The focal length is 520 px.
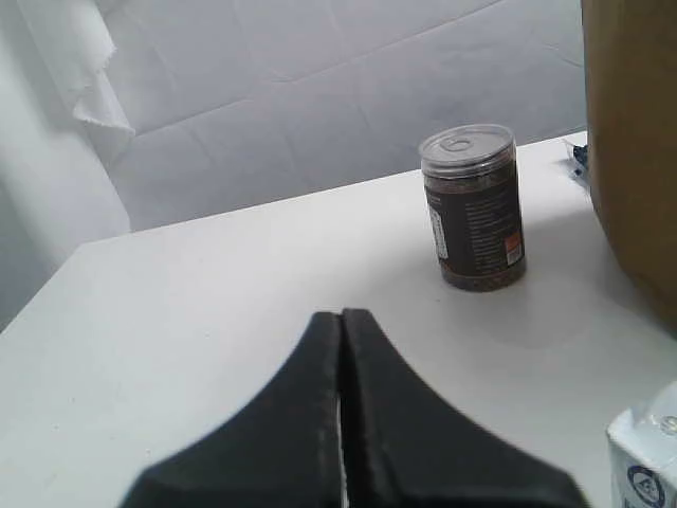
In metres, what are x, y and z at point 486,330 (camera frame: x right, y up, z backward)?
(0.110, -0.073, -0.383)

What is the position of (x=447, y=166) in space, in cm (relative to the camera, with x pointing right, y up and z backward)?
(7.9, 4.5, -36.9)

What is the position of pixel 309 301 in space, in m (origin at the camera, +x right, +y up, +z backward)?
(-0.025, -0.064, -0.473)

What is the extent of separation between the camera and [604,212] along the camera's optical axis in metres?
0.362

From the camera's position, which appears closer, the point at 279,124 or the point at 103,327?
the point at 103,327

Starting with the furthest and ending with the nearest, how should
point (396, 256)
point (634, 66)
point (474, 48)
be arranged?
point (474, 48) → point (396, 256) → point (634, 66)

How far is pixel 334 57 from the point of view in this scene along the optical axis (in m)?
0.803

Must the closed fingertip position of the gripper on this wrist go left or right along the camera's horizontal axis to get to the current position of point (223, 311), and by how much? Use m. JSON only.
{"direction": "left", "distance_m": 0.109}

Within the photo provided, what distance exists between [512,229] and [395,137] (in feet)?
1.613

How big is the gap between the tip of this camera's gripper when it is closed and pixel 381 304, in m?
0.325

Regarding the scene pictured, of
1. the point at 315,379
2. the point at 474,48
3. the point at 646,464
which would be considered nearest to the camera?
the point at 315,379

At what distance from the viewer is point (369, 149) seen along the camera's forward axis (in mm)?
875

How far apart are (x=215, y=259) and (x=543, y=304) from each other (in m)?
0.353

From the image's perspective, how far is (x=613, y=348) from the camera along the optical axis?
34.3 cm

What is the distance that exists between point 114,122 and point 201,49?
18.1 centimetres

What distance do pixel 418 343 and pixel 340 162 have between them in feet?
1.770

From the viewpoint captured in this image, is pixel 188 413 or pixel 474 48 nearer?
pixel 188 413

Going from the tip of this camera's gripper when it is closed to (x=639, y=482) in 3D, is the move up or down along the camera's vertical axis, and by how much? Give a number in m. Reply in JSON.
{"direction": "down", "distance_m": 0.061}

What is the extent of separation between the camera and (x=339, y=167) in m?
0.893

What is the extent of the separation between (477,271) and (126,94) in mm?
664

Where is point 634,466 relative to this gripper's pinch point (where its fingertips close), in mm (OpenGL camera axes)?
(108, -55, -74)

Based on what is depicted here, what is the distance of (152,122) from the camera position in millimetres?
857

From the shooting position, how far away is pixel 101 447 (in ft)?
1.262

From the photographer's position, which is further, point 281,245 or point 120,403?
point 281,245

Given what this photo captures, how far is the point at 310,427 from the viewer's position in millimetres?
69

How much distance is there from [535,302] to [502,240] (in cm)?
5.2

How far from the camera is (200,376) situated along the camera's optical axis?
1.388ft
